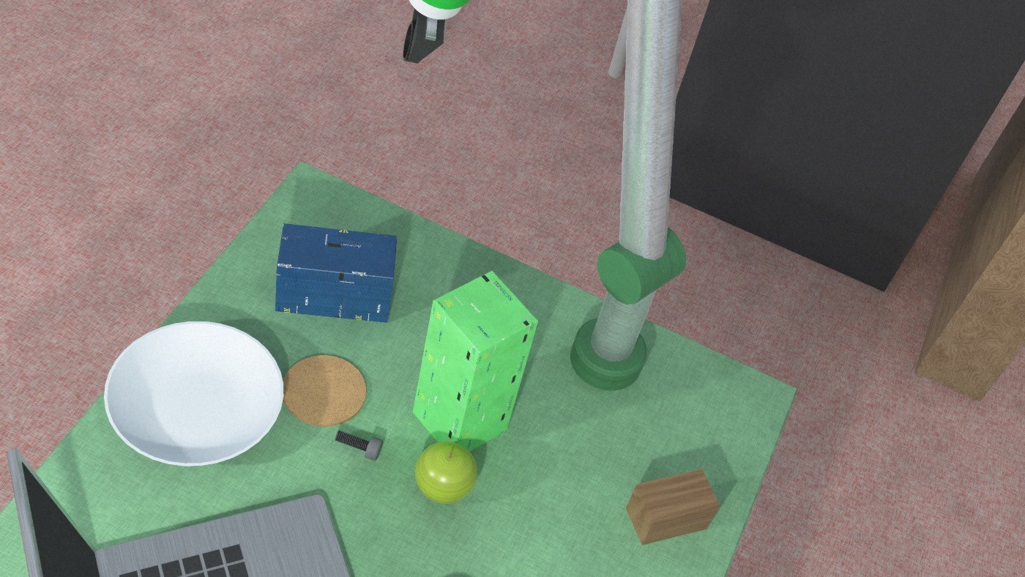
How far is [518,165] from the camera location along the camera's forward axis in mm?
2525

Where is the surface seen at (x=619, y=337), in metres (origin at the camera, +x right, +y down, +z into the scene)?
(0.113, 0.051, 1.377)

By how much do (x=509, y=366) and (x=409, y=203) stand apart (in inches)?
47.03

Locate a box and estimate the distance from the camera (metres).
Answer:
[473,362], 1.211 metres

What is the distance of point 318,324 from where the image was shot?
1423 millimetres

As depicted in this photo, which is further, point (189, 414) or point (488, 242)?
point (488, 242)

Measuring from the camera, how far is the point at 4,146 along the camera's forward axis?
234.6cm

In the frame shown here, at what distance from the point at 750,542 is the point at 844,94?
0.766m

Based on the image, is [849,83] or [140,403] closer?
[140,403]

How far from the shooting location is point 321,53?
2.635 metres

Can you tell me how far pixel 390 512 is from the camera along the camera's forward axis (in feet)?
4.240

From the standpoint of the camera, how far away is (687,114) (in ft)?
7.790

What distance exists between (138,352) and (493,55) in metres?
1.529

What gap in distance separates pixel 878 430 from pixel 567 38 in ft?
3.532

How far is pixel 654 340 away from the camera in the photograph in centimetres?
148.4

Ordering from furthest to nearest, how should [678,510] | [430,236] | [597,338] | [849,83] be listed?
1. [849,83]
2. [430,236]
3. [597,338]
4. [678,510]

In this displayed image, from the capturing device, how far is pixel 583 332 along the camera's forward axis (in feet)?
4.692

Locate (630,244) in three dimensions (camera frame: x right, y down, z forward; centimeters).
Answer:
(11.6, -4.3, 128.2)
